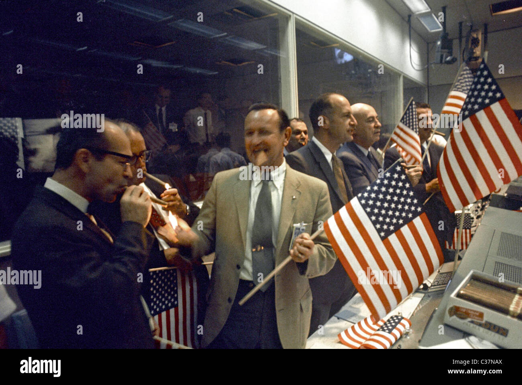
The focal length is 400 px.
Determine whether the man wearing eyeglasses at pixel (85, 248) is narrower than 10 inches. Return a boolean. false
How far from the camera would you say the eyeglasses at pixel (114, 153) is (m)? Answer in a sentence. The eyeglasses at pixel (114, 153) has a depth from the camera of 1.279 meters.
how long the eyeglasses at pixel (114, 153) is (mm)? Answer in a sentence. At full length, the eyeglasses at pixel (114, 153) measures close to 169 millimeters.
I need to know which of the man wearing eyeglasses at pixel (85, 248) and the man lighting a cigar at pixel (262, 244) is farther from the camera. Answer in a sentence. Between the man lighting a cigar at pixel (262, 244) and the man wearing eyeglasses at pixel (85, 248), the one that lies farther from the camera is the man lighting a cigar.
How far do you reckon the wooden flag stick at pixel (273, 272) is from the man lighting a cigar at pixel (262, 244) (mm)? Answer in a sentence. The wooden flag stick at pixel (273, 272) and the man lighting a cigar at pixel (262, 244) are 147 millimeters apart.
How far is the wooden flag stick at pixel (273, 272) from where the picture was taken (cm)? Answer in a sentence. The wooden flag stick at pixel (273, 272) is at a depth of 152.1 centimeters.
